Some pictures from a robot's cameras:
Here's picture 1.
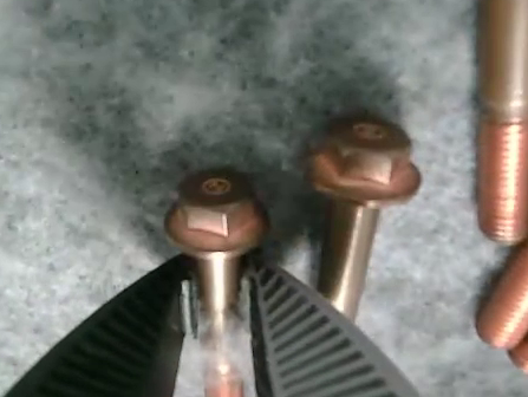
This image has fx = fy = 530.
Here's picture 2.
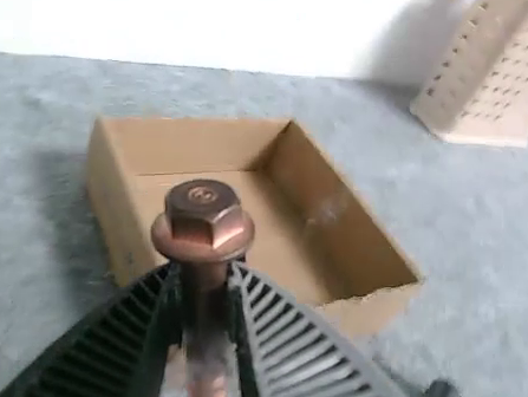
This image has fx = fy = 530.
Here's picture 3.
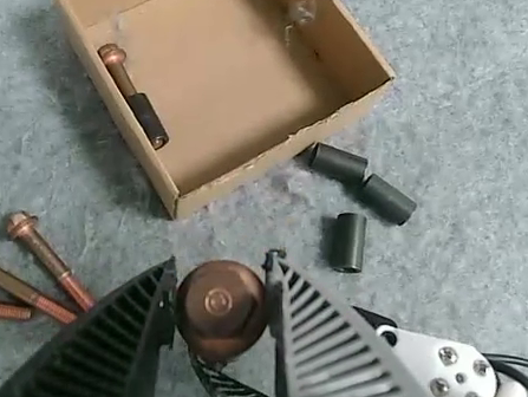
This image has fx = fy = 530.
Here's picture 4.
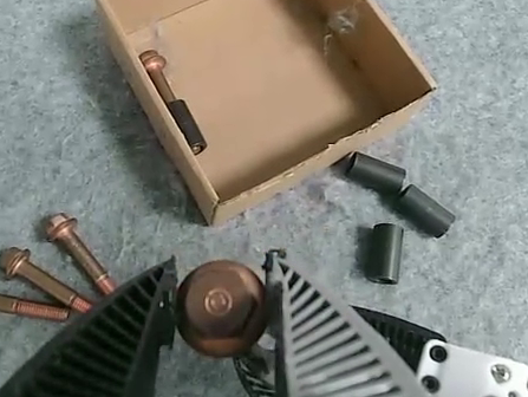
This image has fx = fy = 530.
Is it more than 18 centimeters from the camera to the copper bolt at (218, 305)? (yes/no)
no
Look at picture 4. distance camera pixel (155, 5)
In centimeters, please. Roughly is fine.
35 centimeters
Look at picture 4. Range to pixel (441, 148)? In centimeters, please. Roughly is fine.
37 centimeters
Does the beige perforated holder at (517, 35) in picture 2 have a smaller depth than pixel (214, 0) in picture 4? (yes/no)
no
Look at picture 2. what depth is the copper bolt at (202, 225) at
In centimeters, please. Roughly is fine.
10 centimeters
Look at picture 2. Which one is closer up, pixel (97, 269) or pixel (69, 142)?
pixel (97, 269)
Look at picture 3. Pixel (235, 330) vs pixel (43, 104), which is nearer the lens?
pixel (235, 330)
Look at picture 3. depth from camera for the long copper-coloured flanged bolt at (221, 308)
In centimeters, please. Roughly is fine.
12 centimeters
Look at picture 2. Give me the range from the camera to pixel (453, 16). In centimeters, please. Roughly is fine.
63 centimeters
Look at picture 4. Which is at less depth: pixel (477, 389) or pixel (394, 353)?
pixel (394, 353)
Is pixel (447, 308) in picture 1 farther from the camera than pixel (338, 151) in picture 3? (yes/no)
no
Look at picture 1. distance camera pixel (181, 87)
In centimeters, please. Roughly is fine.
10 centimeters
